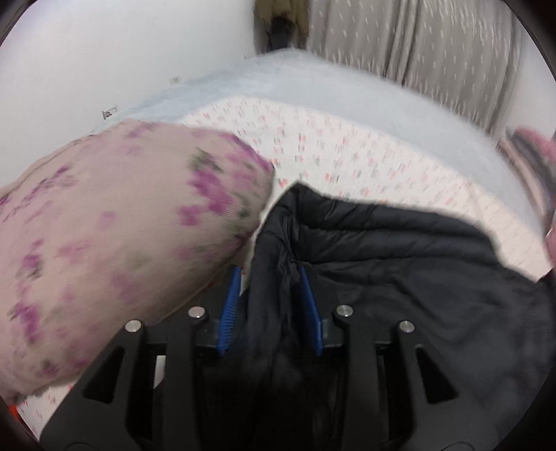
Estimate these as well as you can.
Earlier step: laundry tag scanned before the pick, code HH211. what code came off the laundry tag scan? HH211
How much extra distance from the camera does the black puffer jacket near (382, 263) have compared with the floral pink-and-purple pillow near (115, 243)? 7.4 cm
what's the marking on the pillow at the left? blurry purple blotches, floral-looking
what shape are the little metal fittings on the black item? They're small and round, like snaps or eyelets.
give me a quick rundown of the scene A crumpled, shiny black padded item with small metal fittings fills the foreground. It's lying on a pale printed sheet, with a pink pillow to its left. There's a pale wall and some light, vertically folded fabric in the background.
